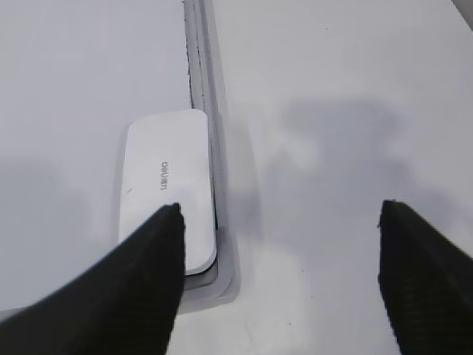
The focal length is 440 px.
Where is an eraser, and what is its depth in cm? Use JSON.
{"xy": [166, 186], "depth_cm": 30.5}
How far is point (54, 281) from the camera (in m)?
0.30
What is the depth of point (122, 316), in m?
0.08
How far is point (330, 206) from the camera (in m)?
0.34
